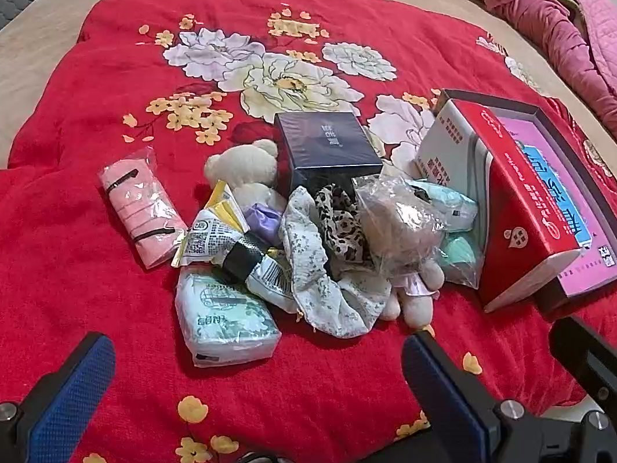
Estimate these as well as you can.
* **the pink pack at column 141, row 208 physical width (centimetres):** 4.5
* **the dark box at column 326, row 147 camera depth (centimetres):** 27.3
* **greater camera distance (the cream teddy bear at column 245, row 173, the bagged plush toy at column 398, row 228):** cream teddy bear
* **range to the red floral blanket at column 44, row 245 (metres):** 0.261
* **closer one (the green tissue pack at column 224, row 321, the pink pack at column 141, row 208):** green tissue pack
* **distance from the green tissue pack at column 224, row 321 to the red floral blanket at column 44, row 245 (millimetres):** 173
